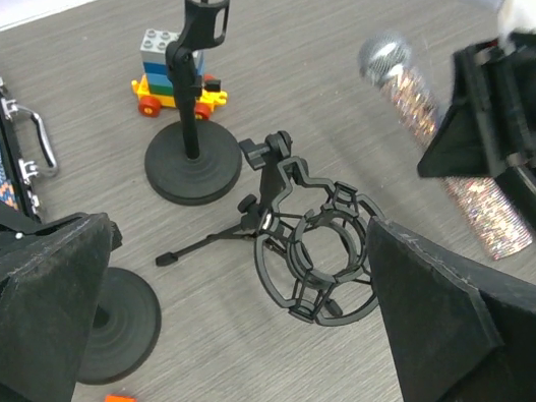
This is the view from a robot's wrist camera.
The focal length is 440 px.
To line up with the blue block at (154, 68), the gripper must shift left.
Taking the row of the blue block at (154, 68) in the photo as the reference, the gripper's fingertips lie below it.
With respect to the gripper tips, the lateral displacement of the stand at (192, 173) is 5.5 cm to the left.
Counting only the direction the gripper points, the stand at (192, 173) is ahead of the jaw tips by 23.5 cm.
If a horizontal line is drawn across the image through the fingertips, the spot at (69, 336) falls below it.
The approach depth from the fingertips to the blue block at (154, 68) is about 32.6 cm.
